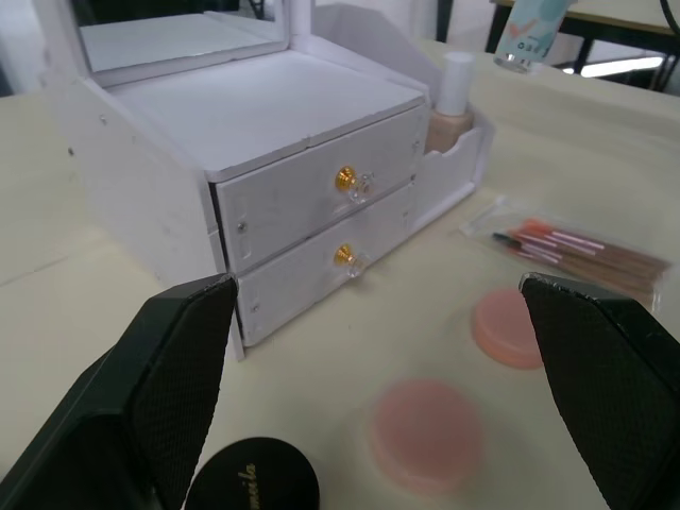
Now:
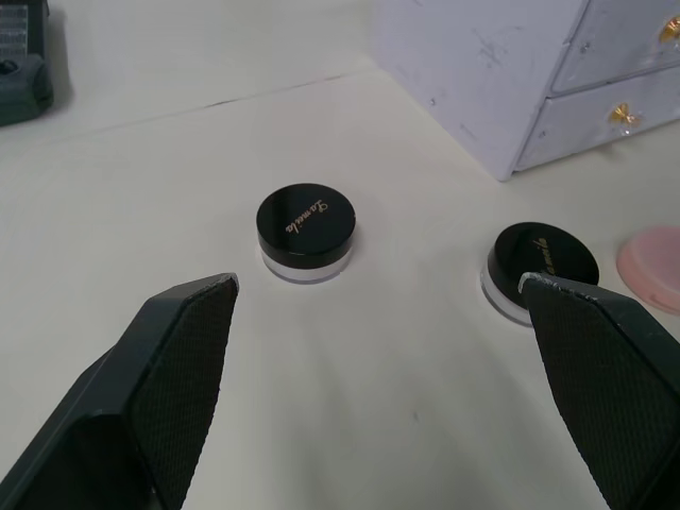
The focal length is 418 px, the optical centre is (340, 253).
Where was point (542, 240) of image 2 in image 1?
[250, 468]
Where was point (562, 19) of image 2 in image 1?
[196, 211]
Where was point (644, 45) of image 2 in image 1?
[324, 198]
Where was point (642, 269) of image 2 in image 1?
[384, 453]
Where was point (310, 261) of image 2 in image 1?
out of view
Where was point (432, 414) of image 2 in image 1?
out of view
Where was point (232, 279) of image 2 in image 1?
on the gripper
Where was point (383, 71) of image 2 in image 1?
[114, 241]
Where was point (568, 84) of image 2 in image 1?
[251, 260]
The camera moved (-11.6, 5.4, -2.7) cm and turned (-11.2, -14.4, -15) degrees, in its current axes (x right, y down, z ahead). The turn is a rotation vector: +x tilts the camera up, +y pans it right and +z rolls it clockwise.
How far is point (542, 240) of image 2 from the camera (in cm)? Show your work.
Same point in image 1: (250, 468)
Lens distortion: small
Corrected for the turn = (250, 468) rotated by (11.2, 14.4, 15) degrees = (321, 354)
Parallax in x = 321 - 542 = -221 px
Pixels from centre = 321 - 340 = -19 px
Depth = (focal length * move right - pixels from centre * move ahead) / parallax = (418 * (-11.6) - (-19) * (-2.7)) / (-221) = (-4848.8 - 51.3) / (-221) = -4900.1 / (-221) = 22.2 cm
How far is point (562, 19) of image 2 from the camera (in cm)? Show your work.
Same point in image 1: (196, 211)
Lens distortion: small
Corrected for the turn = (196, 211) rotated by (11.2, 14.4, 15) degrees = (328, 108)
Parallax in x = 328 - 562 = -234 px
Pixels from centre = 328 - 340 = -12 px
Depth = (focal length * move right - pixels from centre * move ahead) / parallax = (418 * (-11.6) - (-12) * (-2.7)) / (-234) = (-4848.8 - 32.4) / (-234) = -4881.2 / (-234) = 20.9 cm
